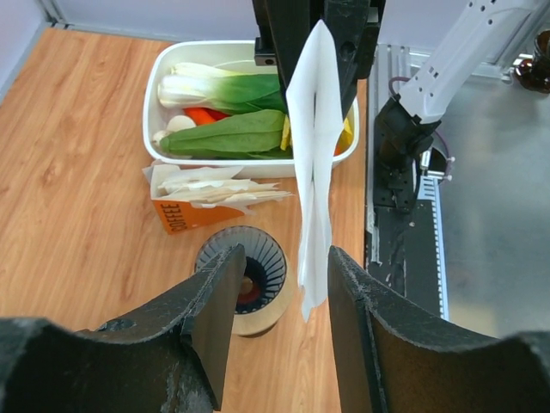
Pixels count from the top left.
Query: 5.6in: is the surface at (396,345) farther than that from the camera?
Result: no
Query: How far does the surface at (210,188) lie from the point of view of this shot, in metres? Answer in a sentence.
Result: The surface at (210,188) sits 0.530m from the camera.
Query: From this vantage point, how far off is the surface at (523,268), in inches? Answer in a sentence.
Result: The camera is separated from the surface at (523,268) by 23.5in.
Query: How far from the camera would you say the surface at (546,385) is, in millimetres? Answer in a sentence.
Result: The surface at (546,385) is at a depth of 30mm.
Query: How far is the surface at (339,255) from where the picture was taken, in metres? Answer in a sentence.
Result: From the viewpoint of this photo, the surface at (339,255) is 0.129m away.
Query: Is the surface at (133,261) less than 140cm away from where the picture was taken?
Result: yes
